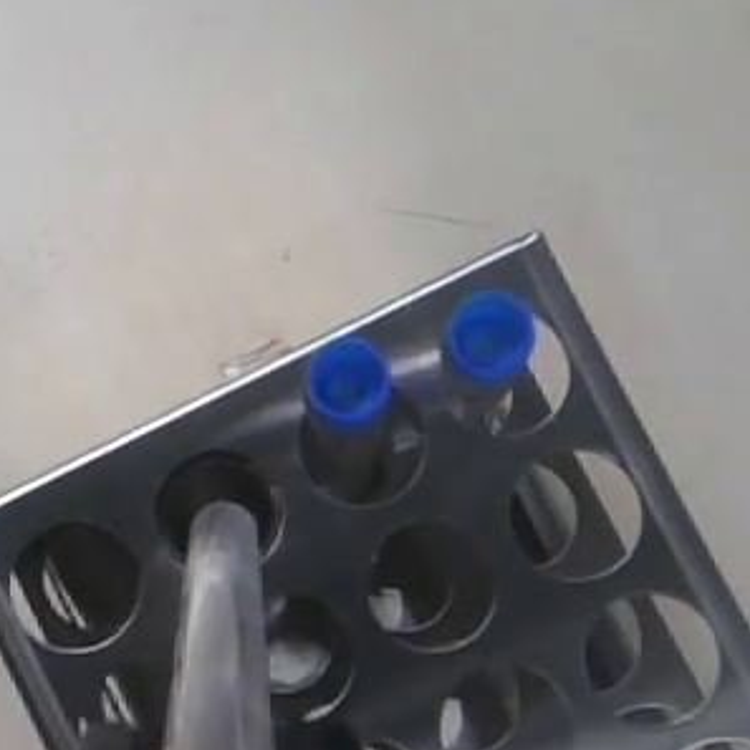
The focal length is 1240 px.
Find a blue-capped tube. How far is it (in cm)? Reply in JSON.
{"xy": [349, 372], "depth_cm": 17.0}
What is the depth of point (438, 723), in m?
0.199
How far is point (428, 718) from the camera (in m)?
0.199
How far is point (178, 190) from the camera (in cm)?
29.2
